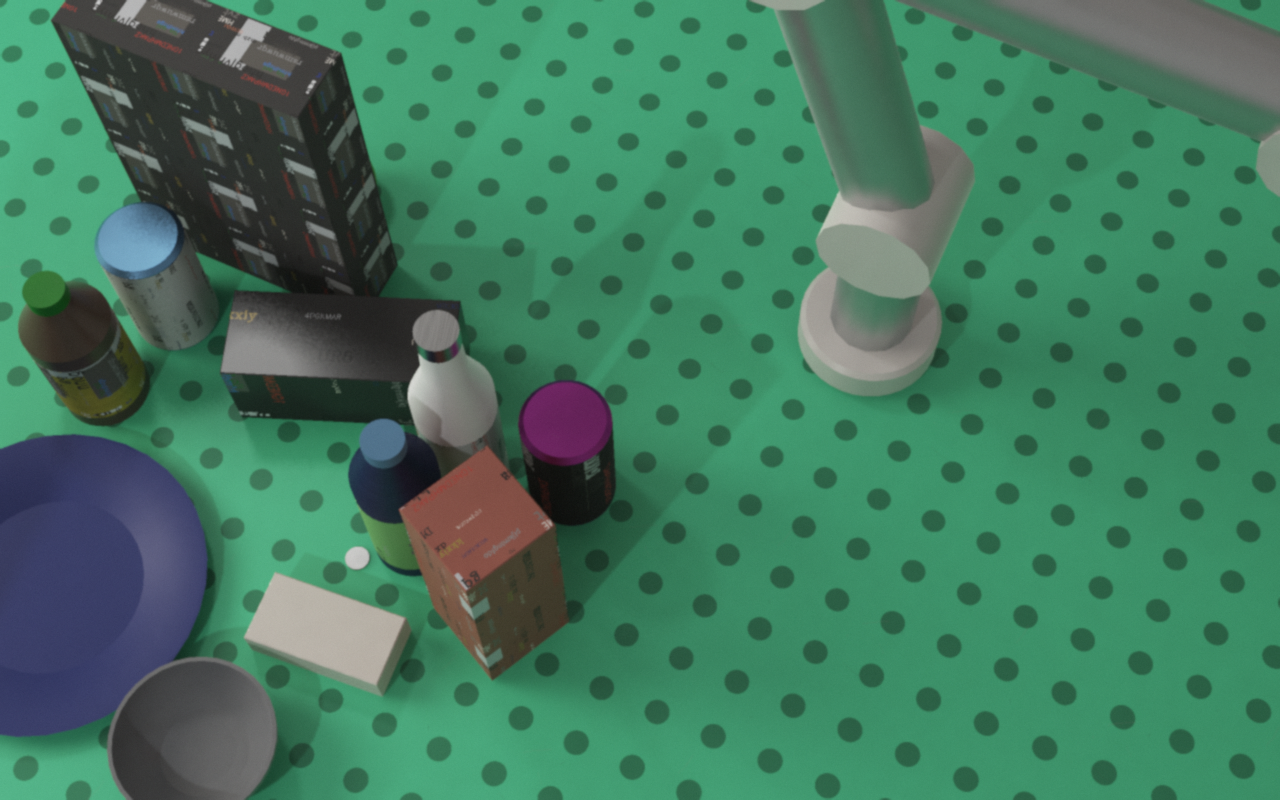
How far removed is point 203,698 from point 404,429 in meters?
0.251

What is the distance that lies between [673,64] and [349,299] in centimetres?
37.4

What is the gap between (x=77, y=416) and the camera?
1.347 m

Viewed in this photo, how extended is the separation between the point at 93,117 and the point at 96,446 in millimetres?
316

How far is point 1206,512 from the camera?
4.312 feet

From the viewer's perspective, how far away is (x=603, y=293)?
1.400 metres

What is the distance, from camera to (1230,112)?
3.413 ft

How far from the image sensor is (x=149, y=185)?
134.2cm

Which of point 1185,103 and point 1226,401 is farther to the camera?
point 1226,401

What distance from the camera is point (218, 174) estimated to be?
126.7cm

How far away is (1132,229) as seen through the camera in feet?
4.663

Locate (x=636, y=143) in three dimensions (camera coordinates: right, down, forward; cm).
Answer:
(-0.3, -21.4, 146.1)

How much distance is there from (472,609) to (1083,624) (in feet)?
1.509

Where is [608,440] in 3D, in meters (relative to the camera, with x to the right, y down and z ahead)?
(-0.022, 0.028, 1.217)

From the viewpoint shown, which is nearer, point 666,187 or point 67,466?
point 67,466

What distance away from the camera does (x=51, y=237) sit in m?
1.427

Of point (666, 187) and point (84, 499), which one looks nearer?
point (84, 499)

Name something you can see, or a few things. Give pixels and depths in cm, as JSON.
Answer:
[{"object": "can", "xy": [157, 275], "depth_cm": 127.7}, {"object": "bottle", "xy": [452, 395], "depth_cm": 117.2}]
